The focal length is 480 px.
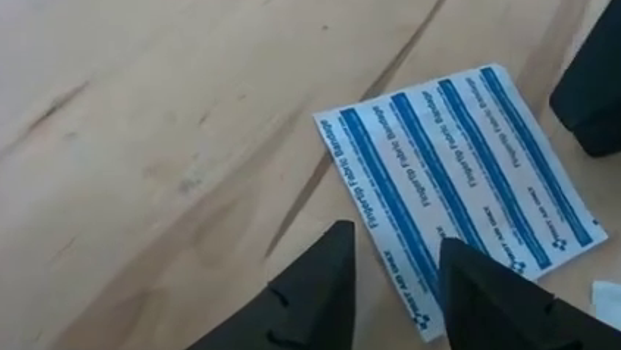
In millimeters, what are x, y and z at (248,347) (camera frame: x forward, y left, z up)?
(60, 8, -21)

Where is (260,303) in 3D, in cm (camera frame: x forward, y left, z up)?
(7.3, 0.7, -2.0)

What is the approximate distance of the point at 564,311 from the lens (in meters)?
0.067

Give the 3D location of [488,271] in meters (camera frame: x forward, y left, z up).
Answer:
(0.084, -0.032, -0.017)

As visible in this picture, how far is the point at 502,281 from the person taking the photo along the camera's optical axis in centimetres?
7.9

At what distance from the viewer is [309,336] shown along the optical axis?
6.4 cm

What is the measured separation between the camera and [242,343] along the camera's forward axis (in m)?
0.062

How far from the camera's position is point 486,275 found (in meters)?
0.081

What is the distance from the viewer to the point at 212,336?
6.5 centimetres

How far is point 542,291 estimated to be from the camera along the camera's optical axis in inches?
2.93

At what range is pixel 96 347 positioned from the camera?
104mm

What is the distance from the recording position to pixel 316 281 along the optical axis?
8.1 centimetres
